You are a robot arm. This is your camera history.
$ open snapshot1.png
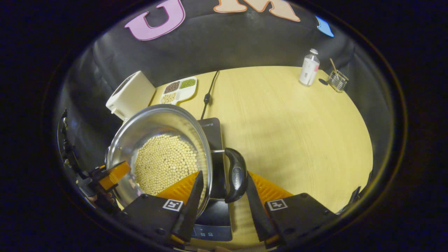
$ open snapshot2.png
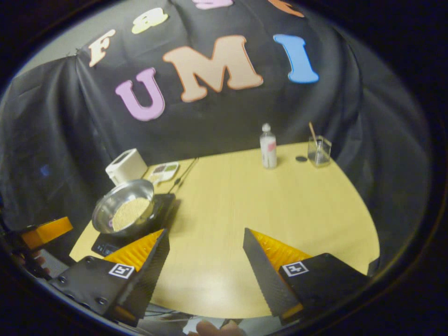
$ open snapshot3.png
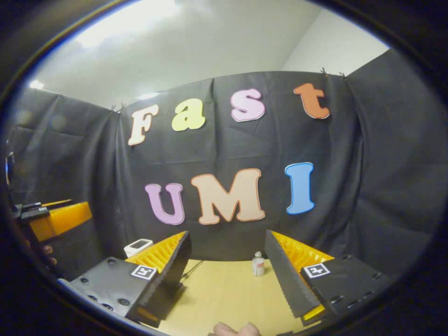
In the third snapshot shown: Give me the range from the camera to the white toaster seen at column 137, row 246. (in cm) Roughly 69.3 cm from the viewpoint.
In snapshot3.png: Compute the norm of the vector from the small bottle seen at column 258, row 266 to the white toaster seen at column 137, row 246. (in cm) Around 71.6 cm, point to point.
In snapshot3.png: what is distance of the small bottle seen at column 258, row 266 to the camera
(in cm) About 55.8 cm.
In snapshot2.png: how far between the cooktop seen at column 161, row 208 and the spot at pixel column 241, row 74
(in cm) About 65.8 cm, straight-line.
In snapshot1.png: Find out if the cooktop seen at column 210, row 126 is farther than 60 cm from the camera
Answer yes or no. No.
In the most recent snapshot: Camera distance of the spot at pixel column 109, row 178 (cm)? About 87.3 cm from the camera.
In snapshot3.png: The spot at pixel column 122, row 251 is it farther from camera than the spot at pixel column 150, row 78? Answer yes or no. No.
